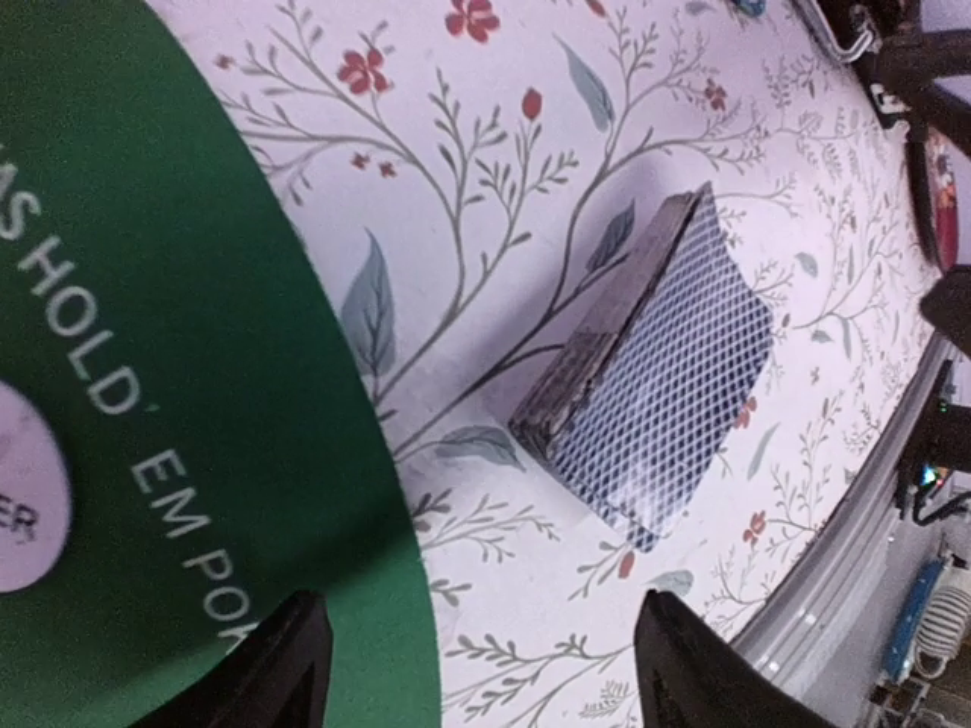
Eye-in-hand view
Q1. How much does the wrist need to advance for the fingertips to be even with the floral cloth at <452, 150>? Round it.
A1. I'd say 7 centimeters.

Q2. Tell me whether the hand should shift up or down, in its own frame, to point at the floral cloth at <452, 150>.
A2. Move up.

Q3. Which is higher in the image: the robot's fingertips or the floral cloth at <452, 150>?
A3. In the image, the floral cloth at <452, 150> appears higher than the robot's fingertips.

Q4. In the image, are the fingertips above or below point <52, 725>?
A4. In the image, the fingertips are above point <52, 725>.

